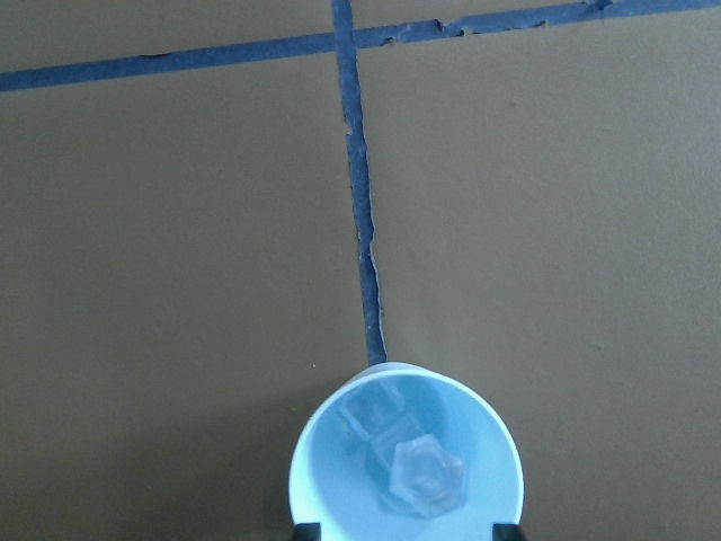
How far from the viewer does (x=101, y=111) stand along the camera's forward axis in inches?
10.27

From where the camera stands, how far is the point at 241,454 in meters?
0.256

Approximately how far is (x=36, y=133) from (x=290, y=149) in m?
0.129

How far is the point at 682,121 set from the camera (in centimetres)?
25.4

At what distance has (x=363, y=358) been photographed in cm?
25.5

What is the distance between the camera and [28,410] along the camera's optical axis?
10.21 inches

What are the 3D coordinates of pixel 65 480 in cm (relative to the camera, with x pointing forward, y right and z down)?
(25.8, -14.7, 10.5)

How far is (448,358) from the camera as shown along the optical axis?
25.4cm

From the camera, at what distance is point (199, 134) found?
259 mm

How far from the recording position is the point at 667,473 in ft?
0.822

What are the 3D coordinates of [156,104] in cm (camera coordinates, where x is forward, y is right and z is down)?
(26.0, -10.3, -8.2)

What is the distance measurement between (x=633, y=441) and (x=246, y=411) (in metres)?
0.189

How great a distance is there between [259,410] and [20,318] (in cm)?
12.9

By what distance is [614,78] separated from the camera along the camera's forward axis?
0.836 ft

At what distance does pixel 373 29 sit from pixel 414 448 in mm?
204

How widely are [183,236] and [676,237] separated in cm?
24.2

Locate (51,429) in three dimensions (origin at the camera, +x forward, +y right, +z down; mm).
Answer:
(259, -155, 80)

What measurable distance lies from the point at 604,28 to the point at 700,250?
4.65 inches
